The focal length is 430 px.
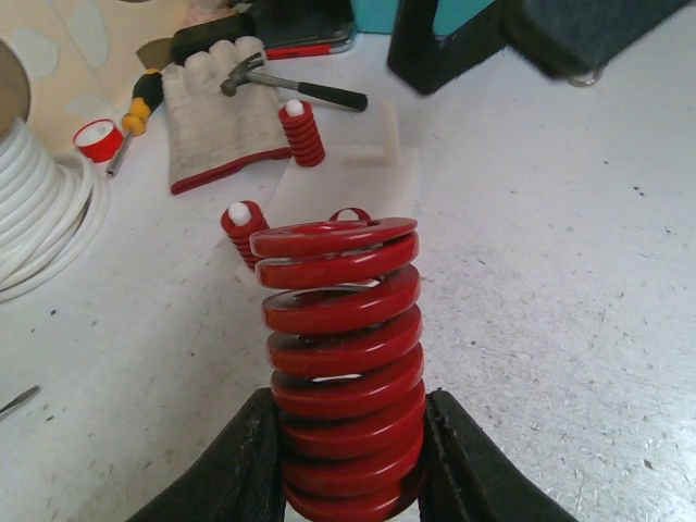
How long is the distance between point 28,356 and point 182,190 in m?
0.20

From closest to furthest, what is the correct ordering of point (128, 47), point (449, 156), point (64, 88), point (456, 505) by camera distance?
1. point (456, 505)
2. point (449, 156)
3. point (64, 88)
4. point (128, 47)

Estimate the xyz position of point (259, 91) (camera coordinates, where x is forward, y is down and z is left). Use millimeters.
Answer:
(475, -196, 108)

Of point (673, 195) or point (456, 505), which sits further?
point (673, 195)

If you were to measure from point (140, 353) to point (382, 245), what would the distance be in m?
0.30

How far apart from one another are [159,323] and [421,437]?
30.5cm

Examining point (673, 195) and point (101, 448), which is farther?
point (673, 195)

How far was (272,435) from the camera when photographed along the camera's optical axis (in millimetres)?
81

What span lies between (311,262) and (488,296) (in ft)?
0.81

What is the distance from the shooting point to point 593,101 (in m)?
0.40

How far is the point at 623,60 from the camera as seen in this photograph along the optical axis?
1.421 feet

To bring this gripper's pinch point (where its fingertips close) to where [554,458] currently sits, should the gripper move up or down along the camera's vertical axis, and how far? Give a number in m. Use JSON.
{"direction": "down", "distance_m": 0.074}

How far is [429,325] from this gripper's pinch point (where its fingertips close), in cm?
20.6

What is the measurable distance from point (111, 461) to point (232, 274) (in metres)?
0.16

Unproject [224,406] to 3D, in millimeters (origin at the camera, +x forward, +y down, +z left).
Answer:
(287, 95, 88)

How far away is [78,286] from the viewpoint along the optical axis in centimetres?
37.8

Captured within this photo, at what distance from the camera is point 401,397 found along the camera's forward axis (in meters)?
0.08

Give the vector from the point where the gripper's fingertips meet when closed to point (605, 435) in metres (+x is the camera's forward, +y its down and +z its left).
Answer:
(0.141, 0.062, -0.140)

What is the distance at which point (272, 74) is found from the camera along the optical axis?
1.775 feet

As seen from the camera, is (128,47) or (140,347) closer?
(140,347)

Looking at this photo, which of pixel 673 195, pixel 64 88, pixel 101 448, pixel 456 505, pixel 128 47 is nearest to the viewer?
pixel 456 505

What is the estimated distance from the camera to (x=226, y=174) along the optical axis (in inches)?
16.95

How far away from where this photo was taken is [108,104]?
557 millimetres

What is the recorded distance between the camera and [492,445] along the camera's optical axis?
0.225ft

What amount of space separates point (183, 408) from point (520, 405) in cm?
22.2

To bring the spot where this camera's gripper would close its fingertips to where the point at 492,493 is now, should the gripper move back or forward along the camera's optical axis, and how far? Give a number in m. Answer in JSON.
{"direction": "back", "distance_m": 0.039}

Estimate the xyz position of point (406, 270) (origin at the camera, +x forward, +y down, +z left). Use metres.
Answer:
(0.089, 0.001, -0.011)
